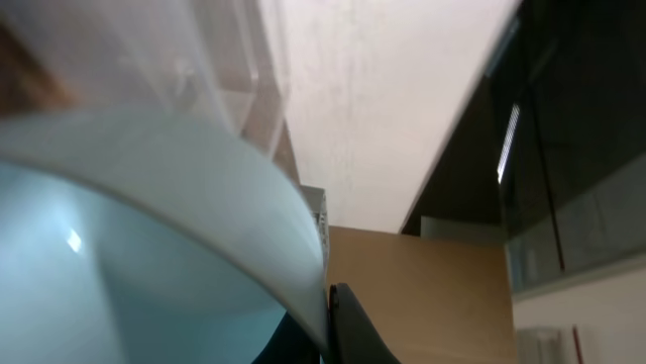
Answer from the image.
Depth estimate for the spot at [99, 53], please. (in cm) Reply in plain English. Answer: In this image, the depth of the spot at [99, 53] is roughly 21.0 cm.
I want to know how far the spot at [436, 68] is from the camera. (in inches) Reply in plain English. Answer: In this image, the depth of the spot at [436, 68] is roughly 21.8 in.
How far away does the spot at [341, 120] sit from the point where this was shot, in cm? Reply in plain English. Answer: In camera coordinates, the spot at [341, 120] has a depth of 71.2 cm.
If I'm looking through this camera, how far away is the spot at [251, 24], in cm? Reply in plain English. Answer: From the viewpoint of this photo, the spot at [251, 24] is 27.0 cm away.
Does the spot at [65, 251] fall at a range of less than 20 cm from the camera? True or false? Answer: true
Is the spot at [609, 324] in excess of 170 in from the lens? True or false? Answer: false
